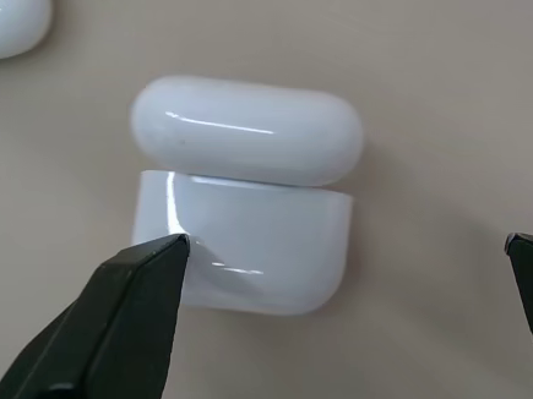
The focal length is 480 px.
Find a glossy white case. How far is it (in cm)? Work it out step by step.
Location: (268, 242)
Endpoints: (133, 233), (345, 257)
Size in the image = sqrt((345 - 133)^2 + (257 - 233)^2) = 213 px
True size ≈ 4.8 cm
Distance from the camera = focal length * true size / size in the image = 480 * 4.8 / 213 = 10.8 cm
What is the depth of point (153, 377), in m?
0.079
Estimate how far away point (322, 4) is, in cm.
13.5
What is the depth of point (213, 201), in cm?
10.6
